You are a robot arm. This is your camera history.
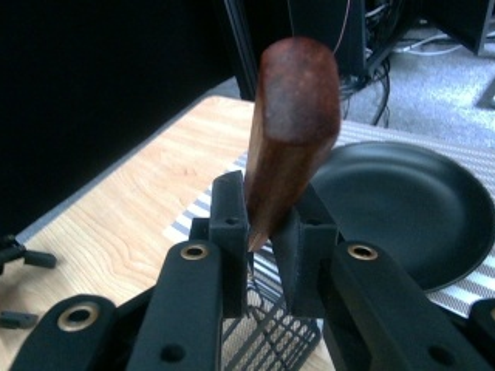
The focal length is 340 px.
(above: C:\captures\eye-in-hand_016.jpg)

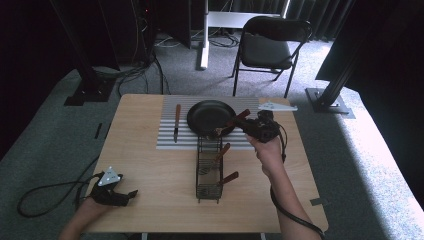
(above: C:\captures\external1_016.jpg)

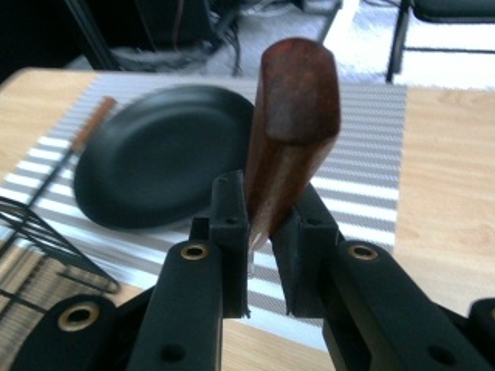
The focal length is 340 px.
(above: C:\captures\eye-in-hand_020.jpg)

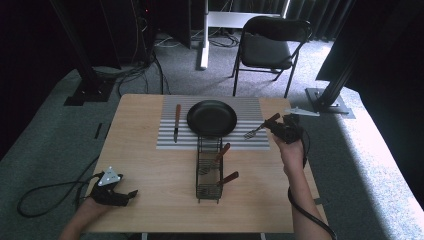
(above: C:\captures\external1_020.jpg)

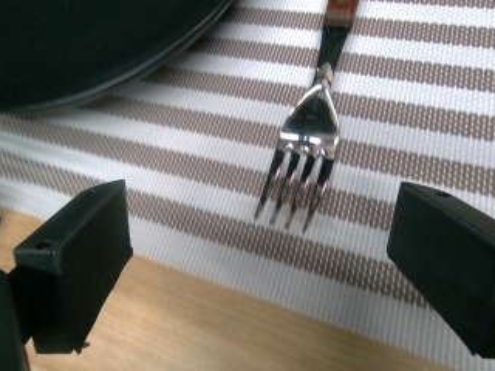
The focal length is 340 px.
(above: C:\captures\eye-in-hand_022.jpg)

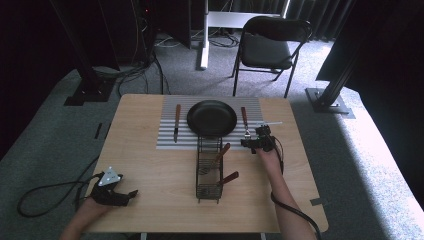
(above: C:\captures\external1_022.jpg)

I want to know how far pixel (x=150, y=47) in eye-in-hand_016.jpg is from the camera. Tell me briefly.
Depth: 120.7 cm.

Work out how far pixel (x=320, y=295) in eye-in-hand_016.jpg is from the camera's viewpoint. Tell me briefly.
8.1 cm, roughly.

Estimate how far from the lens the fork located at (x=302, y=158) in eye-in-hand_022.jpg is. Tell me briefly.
13.9 cm from the camera.

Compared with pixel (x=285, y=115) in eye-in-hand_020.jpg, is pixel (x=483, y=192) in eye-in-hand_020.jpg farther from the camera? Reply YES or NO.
YES

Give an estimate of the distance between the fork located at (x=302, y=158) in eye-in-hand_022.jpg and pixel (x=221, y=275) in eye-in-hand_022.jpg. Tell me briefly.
Close to 5.7 cm.

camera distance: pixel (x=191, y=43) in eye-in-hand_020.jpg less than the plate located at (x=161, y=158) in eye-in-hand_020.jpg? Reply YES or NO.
NO

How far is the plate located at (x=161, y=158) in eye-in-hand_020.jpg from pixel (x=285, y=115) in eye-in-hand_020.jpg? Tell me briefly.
About 33.3 cm apart.

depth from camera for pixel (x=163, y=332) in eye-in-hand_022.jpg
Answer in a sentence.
Its depth is about 12.4 cm.

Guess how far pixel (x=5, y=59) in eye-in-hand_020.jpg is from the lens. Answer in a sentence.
It's about 111.5 cm away.

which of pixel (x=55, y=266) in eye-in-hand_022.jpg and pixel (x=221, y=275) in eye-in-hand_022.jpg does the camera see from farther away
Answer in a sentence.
The more distant is pixel (x=221, y=275) in eye-in-hand_022.jpg.

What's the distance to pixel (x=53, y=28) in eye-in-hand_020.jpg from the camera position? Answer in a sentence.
I'd say 127.8 cm.

